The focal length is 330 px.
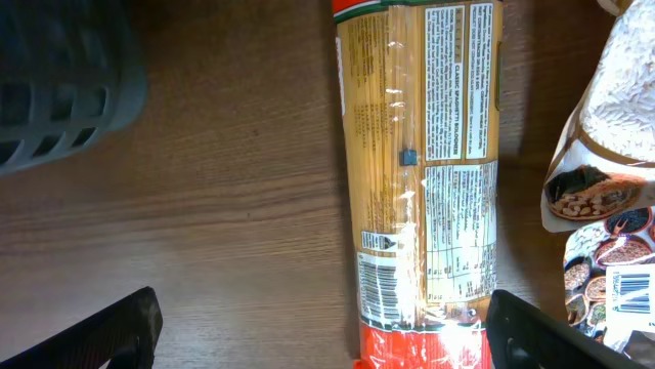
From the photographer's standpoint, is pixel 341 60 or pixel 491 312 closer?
pixel 491 312

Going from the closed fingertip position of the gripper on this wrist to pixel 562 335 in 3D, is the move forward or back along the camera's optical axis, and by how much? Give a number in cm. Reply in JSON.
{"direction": "back", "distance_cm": 2.8}

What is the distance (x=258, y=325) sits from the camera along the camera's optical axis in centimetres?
26.3

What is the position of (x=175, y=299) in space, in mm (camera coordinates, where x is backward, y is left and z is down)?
(-275, 124, 97)

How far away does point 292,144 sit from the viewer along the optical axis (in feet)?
0.73

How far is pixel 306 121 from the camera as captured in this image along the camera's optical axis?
218mm

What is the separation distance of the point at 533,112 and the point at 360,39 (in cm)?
10.8

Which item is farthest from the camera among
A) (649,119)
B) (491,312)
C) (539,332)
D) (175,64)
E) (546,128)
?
(175,64)

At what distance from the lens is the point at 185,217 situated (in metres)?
0.25

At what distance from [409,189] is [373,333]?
0.10m

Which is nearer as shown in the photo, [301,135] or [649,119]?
[649,119]

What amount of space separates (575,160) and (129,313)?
20.4 centimetres

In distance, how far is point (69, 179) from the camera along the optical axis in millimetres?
270

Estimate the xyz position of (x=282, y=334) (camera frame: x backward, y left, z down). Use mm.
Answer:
(-260, 33, 119)

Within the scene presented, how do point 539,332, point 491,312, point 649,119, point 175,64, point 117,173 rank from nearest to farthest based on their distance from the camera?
point 539,332
point 491,312
point 649,119
point 175,64
point 117,173

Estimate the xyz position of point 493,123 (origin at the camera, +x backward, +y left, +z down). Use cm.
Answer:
(-17.2, -8.8, -3.1)

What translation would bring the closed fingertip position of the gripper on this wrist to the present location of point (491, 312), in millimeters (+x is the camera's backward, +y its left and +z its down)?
(2, -47, 1)

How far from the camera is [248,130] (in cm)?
22.8

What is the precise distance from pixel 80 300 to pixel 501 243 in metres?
0.35

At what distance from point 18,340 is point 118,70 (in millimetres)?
314

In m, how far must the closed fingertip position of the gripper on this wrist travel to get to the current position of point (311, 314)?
0.17

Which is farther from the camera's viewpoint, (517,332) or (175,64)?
(175,64)

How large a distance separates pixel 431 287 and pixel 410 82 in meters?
0.11

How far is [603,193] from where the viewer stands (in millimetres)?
173

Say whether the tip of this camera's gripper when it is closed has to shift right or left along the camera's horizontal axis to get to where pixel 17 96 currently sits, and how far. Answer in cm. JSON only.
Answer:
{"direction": "left", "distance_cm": 13.2}

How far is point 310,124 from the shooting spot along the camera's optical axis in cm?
21.8

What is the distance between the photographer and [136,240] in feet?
0.88
